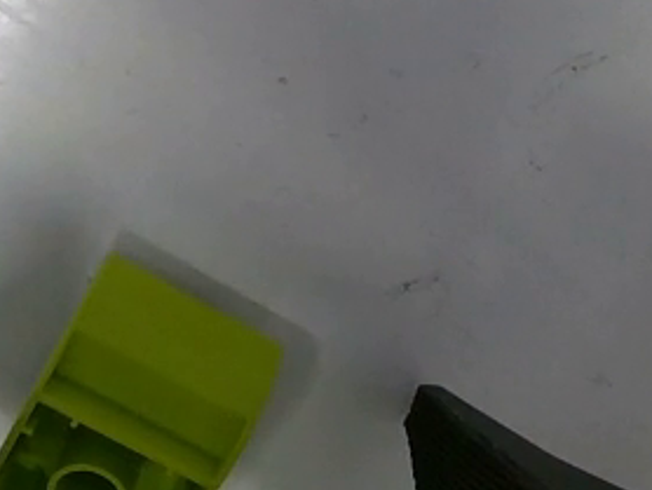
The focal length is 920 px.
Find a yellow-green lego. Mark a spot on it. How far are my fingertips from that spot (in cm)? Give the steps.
Where the fingertips would meet: pixel (154, 398), depth ≈ 14.9 cm
Yellow-green lego: pixel (139, 413), depth ≈ 14.0 cm
Forward = object depth − fingertip depth = 14.0 − 14.9 = -0.9 cm
Right of the fingertips ≈ -0.2 cm
Down from the fingertips ≈ 0.1 cm
Straight-line distance = √(forward² + right² + down²) = √((-0.9)² + (-0.2)² + 0.1²) = 0.9 cm
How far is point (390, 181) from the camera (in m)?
0.13
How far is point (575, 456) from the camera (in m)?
0.15
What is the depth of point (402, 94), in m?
0.13
